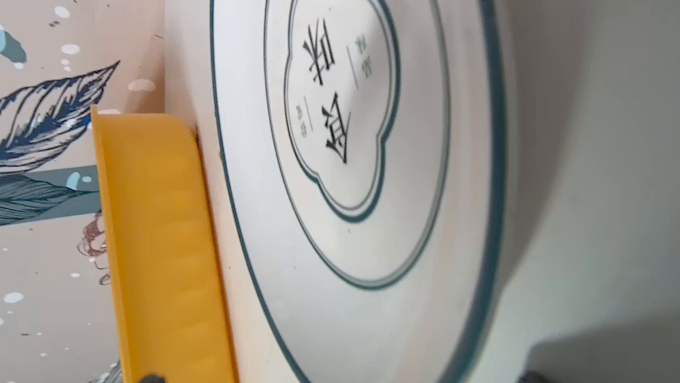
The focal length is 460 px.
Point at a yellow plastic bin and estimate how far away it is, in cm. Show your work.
Pixel: (175, 341)
Endpoints: (119, 339), (227, 322)
Span in pixels = √((227 - 119)² + (339 - 322)²) = 109 px
Actual span ≈ 7.0 cm
Depth = focal length · actual span / span in pixels = 460 · 7.0 / 109 = 29.5 cm
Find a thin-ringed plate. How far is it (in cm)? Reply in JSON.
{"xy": [361, 108], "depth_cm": 14.1}
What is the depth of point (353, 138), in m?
0.147
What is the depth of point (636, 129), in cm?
7.0
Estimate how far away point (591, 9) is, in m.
0.074
